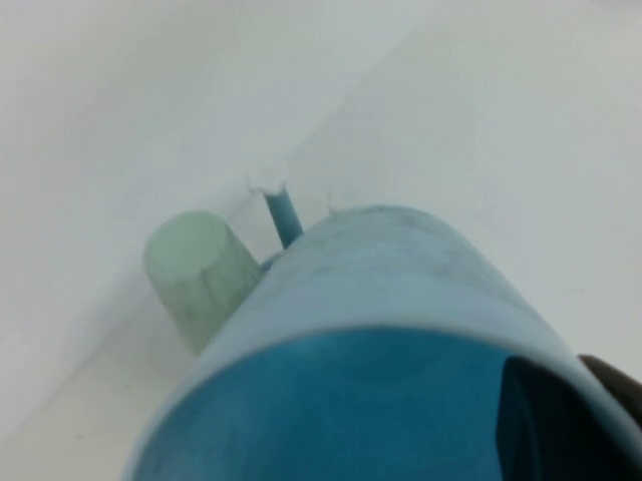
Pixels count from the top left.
Looking at this photo, what's the depth of point 625,344? Give it in cm.
Answer:
44.2 cm
Does this frame include the green cup?
Answer:
yes
